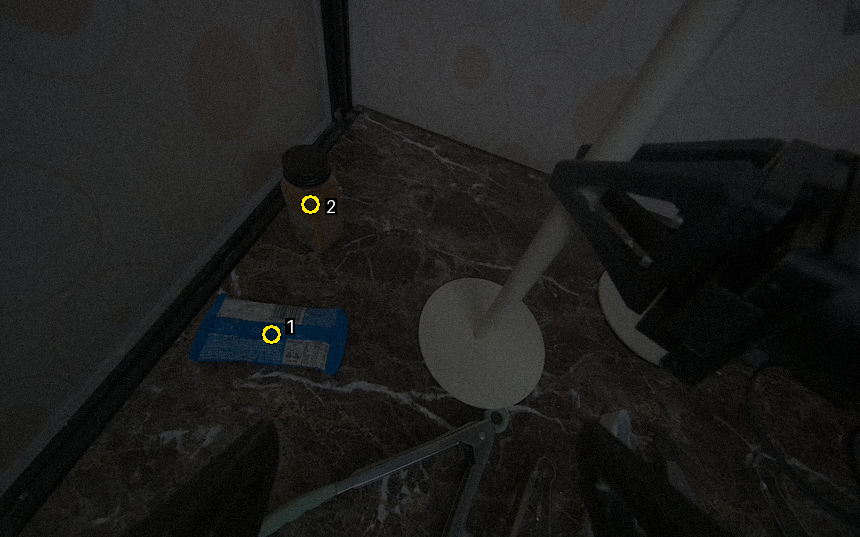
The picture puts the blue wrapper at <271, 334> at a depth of 28.3 cm.
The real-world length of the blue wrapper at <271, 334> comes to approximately 13.4 cm.
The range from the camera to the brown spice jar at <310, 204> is 29.2 cm.
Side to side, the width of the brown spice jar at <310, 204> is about 5.4 cm.
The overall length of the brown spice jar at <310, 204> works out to 10.7 cm.
